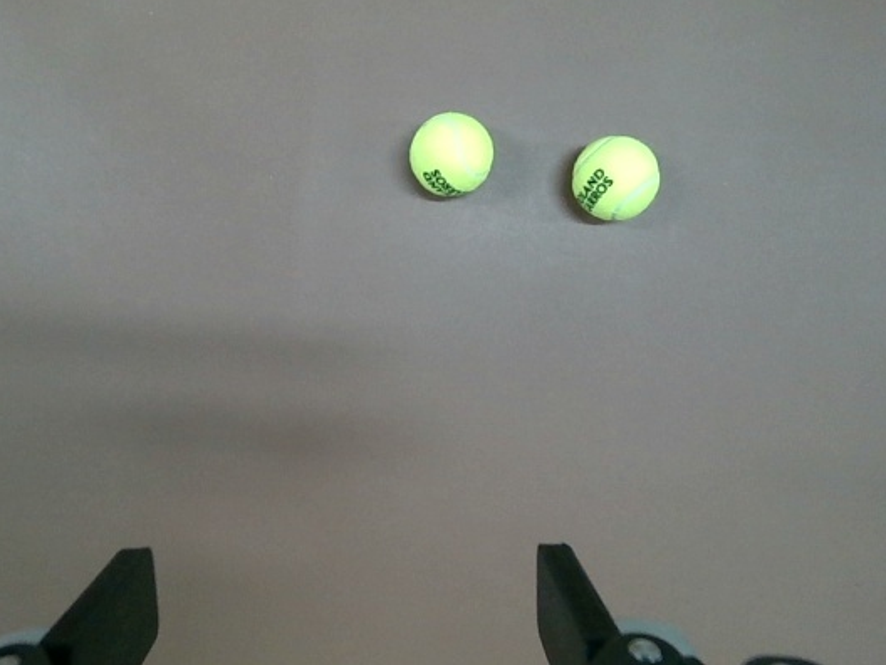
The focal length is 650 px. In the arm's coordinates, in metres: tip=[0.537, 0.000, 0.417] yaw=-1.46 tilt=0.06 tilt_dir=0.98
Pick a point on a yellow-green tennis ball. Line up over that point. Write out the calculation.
Yellow-green tennis ball: at (450, 153)
Where the gripper would land: (394, 349)
Gap right in the picture ~ 0.048 m
Gap up in the picture ~ 0.162 m
Picture right, in the arm's axes = (cos(yaw), sin(yaw)) = (cos(-1.46), sin(-1.46)) = (0.111, -0.994)
Picture up, in the arm's axes = (-sin(yaw), cos(yaw)) = (0.994, 0.111)
Move = gap right * picture right + gap up * picture up = 0.048 * (0.111, -0.994) + 0.162 * (0.994, 0.111) = (0.166, -0.030) m
Target = tip + move = (0.537, 0.000) + (0.166, -0.030) = (0.703, -0.030) m
Length of the move = sqrt(0.166**2 + (-0.030)**2) = 0.169 m
Lined up to begin with (within 0.02 m)? 0.169 >= 0.02, so no
